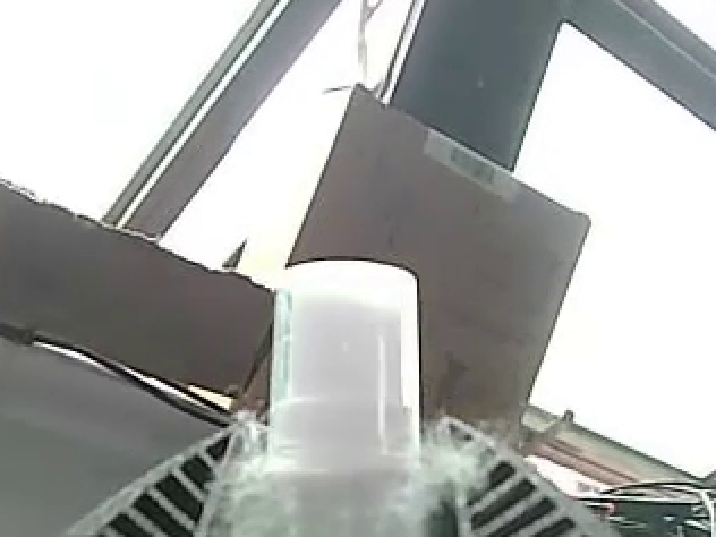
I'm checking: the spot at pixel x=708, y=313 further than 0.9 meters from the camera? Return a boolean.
true
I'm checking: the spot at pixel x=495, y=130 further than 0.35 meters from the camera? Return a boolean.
true
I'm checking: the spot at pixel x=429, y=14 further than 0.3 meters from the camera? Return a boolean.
true
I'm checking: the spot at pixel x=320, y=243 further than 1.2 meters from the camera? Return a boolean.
false
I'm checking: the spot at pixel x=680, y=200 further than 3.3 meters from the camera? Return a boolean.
false
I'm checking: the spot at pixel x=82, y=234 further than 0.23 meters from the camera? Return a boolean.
true
